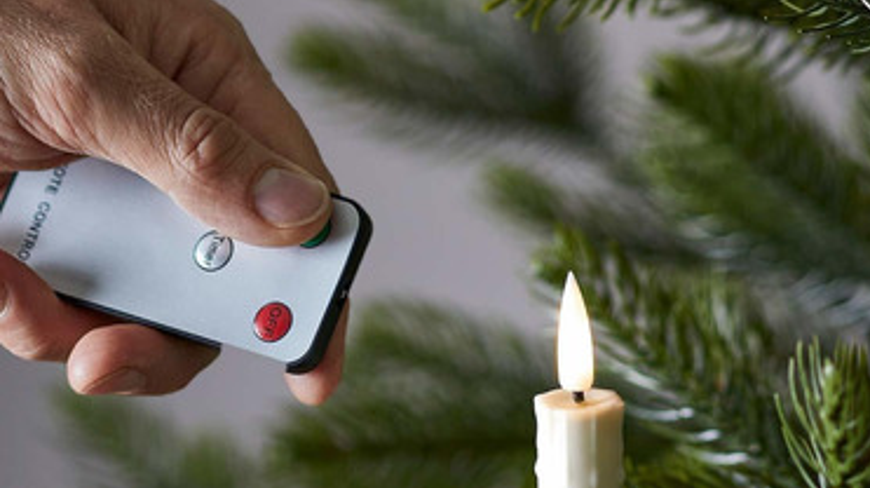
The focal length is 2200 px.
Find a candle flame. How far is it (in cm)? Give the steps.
Location: (575, 341)
Opposite edges: (571, 275), (578, 390)
Size in pixels = sqrt((578 - 571)^2 + (390 - 275)^2) = 115 px
Physical size ≈ 2.2 cm
Distance = focal length * physical size / size in pixels = 2200 * 2.2 / 115 = 42.1 cm
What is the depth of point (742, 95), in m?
0.634
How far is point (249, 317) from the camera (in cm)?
57.4
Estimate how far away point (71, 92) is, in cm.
55.9
